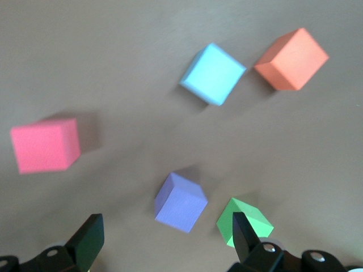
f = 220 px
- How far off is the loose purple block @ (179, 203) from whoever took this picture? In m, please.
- Looks like 0.331 meters.
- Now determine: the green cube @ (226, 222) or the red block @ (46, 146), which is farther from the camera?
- the green cube
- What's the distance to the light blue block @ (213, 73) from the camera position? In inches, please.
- The light blue block @ (213, 73) sits about 11.6 inches away.
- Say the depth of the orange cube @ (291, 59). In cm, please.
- It's about 30.4 centimeters away.
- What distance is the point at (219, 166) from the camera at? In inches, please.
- The camera is 15.4 inches from the point at (219, 166).
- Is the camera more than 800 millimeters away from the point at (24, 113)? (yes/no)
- No.
